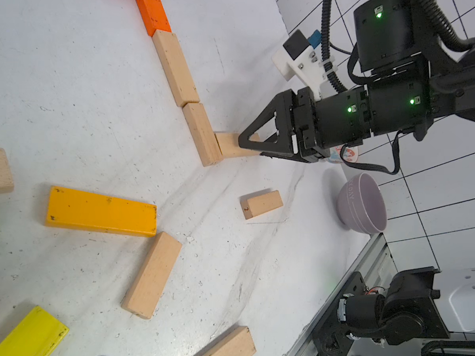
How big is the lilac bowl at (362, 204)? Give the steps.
Physical span ≈ 10.3 cm
Edge pixels: (350, 179), (370, 233)
Span in the image = sqrt((370 - 350)^2 + (233 - 179)^2) = 58 px
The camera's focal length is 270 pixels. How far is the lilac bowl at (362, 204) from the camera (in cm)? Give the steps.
Distance = focal length * physical span / span in the image = 270 * 10.3 / 58 = 47.9 cm
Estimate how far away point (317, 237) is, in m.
0.477
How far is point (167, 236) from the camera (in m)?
0.268
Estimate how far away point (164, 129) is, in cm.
31.6
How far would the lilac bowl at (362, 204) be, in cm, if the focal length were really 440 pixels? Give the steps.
Distance = focal length * physical span / span in the image = 440 * 10.3 / 58 = 78.1 cm
